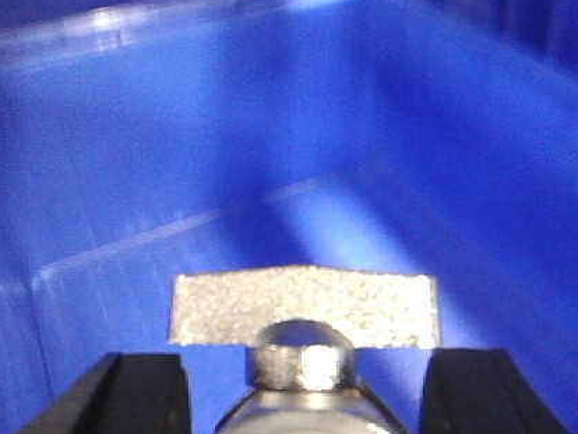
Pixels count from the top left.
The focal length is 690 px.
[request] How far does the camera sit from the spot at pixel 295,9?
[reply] From the look of it, the spot at pixel 295,9 is 47.5 cm from the camera.
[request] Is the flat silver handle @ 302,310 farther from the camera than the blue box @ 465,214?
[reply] No
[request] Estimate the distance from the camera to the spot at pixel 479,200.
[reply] Relative to the camera, the spot at pixel 479,200 sits at a depth of 46.2 cm.
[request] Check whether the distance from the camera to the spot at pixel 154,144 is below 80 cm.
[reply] Yes
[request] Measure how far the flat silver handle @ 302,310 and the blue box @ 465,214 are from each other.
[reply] Measured in 3D, the distance from the flat silver handle @ 302,310 to the blue box @ 465,214 is 38.6 cm.
